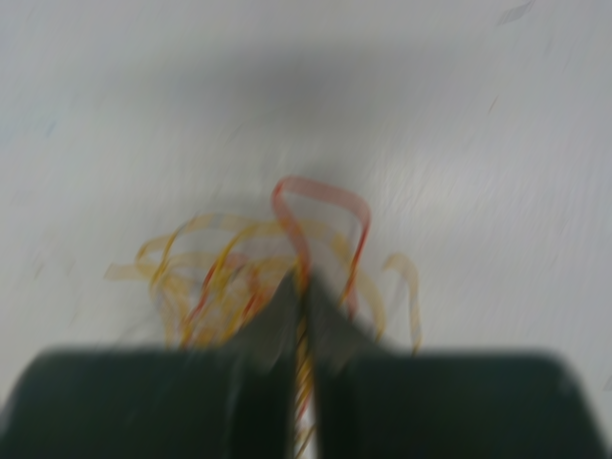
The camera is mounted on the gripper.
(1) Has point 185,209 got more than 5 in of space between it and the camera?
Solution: Yes
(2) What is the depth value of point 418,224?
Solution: 6.6 in
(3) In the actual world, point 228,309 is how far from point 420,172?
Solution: 4.3 in
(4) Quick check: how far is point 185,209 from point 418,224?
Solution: 4.2 in
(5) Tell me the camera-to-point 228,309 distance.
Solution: 7.0 in
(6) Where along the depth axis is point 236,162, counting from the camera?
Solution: 6.6 in
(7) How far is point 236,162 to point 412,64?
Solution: 3.4 in
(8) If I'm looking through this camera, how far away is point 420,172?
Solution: 6.4 in
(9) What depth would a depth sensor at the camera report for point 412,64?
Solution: 6.1 in
